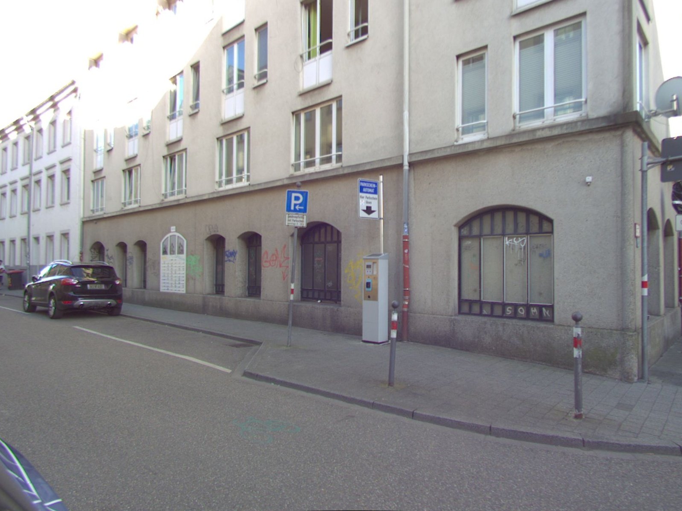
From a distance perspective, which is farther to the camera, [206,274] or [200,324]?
[206,274]

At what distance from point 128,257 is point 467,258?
45.9 ft

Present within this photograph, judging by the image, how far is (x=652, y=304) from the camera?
5711 millimetres

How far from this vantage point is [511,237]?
23.4ft

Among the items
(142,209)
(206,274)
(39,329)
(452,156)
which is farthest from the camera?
(142,209)

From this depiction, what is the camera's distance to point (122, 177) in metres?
17.4

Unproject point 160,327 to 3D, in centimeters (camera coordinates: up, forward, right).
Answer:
(-183, 1124, -469)

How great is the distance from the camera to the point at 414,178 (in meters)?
8.19

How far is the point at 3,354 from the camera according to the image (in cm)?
734

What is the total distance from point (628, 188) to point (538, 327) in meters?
2.34

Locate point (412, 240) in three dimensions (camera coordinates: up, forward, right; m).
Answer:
(0.28, 8.17, 1.38)

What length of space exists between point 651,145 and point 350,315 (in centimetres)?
616

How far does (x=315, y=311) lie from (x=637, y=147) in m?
6.78

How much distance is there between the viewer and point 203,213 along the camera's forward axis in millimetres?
13208

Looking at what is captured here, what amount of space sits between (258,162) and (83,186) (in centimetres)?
1314

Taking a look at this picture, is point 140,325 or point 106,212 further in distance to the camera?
point 106,212

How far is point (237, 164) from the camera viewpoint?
40.6 ft

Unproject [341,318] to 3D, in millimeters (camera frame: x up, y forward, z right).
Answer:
(-1341, 9295, 13)

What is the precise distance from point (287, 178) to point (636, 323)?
769 cm

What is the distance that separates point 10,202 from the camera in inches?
1094

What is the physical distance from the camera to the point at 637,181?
5.81 metres

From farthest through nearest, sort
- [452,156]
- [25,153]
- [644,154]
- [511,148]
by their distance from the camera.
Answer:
[25,153]
[452,156]
[511,148]
[644,154]

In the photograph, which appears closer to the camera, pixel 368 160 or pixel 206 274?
pixel 368 160
